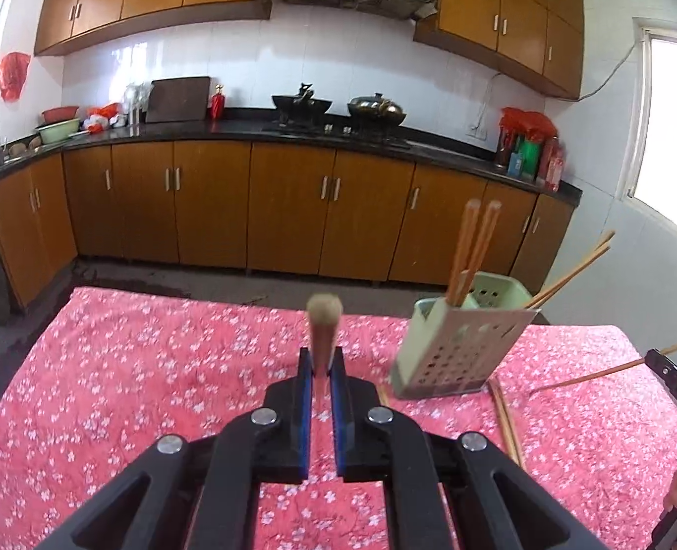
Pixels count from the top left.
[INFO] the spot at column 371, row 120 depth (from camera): 1.446 meters
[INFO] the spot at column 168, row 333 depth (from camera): 0.348 meters
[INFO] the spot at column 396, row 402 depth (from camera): 0.330 meters
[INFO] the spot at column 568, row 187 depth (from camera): 1.547 meters
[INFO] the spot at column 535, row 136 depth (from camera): 1.569 meters
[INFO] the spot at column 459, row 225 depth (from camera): 1.543 meters
